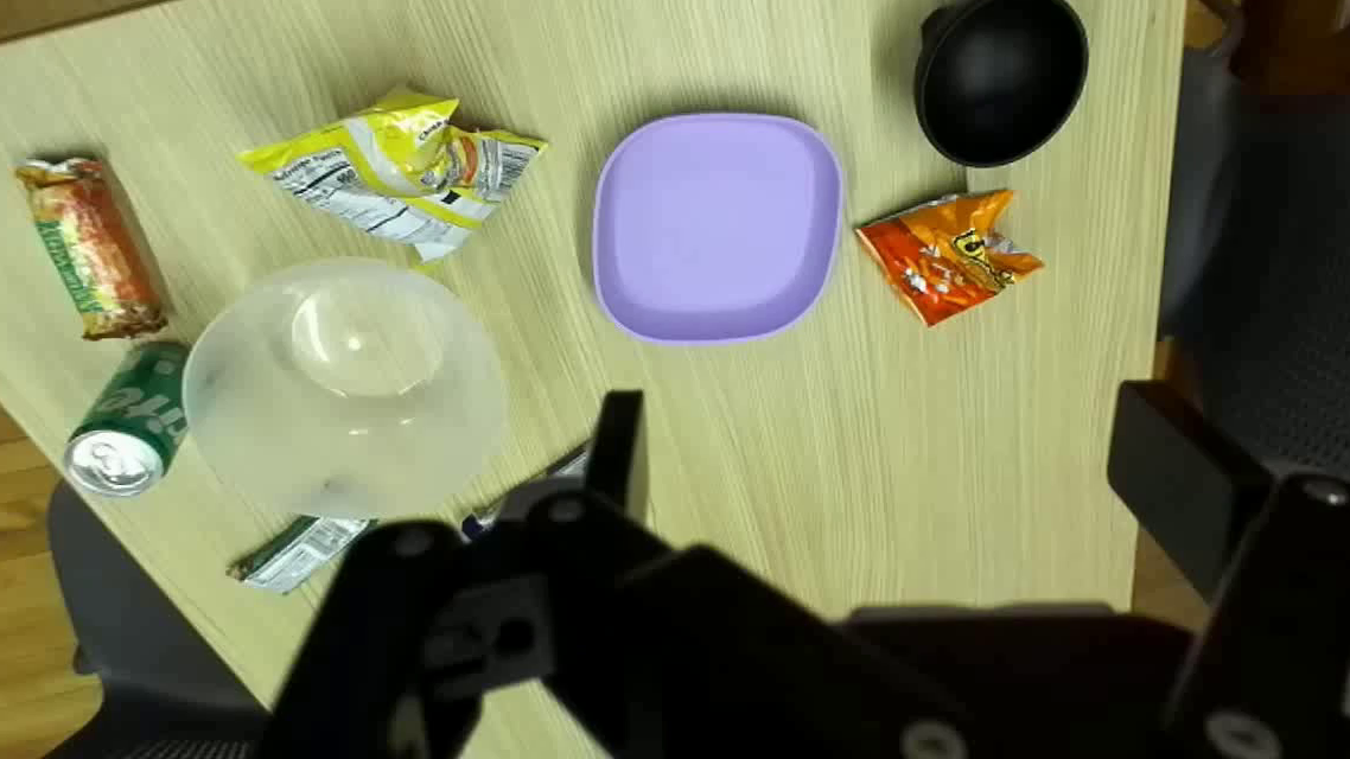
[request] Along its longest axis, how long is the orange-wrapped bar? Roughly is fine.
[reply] 119 mm
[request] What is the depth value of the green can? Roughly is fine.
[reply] 539 mm
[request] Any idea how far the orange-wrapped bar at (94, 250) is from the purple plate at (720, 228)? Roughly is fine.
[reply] 413 mm
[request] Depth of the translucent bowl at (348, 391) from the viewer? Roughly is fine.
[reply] 669 mm
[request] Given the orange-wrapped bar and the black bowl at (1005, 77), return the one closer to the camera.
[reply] the orange-wrapped bar
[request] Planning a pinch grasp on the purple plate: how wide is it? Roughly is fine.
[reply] 187 mm
